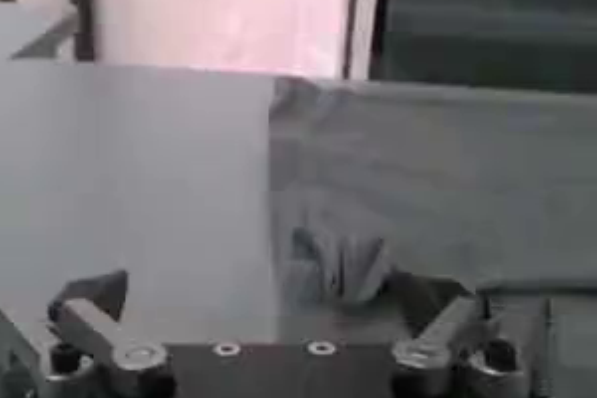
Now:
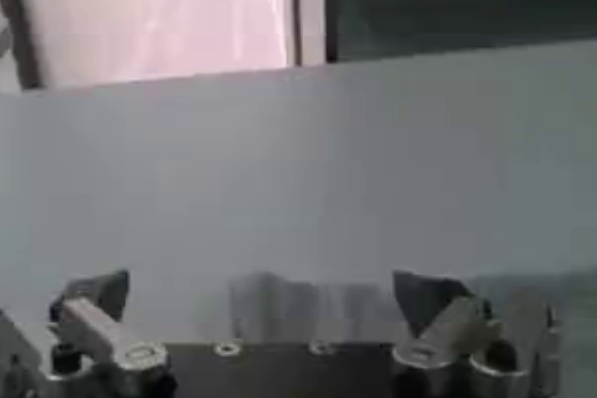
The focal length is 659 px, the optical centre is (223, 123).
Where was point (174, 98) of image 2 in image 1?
[211, 85]
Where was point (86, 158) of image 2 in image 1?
[124, 116]
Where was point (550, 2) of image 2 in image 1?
out of view
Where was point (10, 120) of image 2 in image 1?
[65, 81]
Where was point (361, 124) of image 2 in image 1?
[372, 127]
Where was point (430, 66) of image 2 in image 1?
[448, 95]
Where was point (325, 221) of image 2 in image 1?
[321, 190]
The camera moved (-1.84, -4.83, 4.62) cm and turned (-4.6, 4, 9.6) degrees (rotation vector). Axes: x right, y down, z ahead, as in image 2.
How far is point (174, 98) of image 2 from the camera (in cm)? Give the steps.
Match in image 1: (211, 85)
Lens distortion: small
With the camera's turn undone = (211, 85) rotated by (4.6, -4, -9.6) degrees = (154, 38)
Shift in y = 38 - 98 = -60 px
Pixels from centre = 38 - 123 = -85 px
Depth = (focal length × move down - pixels from centre × move ahead) / shift = (659 × (-4.83) - (-85) × 4.62) / (-60) = (-3182.97 - (-392.7)) / (-60) = -2790.27 / (-60) = 46.5 cm
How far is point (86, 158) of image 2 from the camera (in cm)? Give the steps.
Match in image 1: (124, 116)
Lens distortion: small
With the camera's turn undone = (124, 116) rotated by (4.6, -4, -9.6) degrees = (72, 84)
Shift in y = 84 - 158 = -74 px
Pixels from centre = 84 - 123 = -39 px
Depth = (focal length × move down - pixels from centre × move ahead) / shift = (659 × (-4.83) - (-39) × 4.62) / (-74) = (-3182.97 - (-180.18)) / (-74) = -3002.79 / (-74) = 40.6 cm
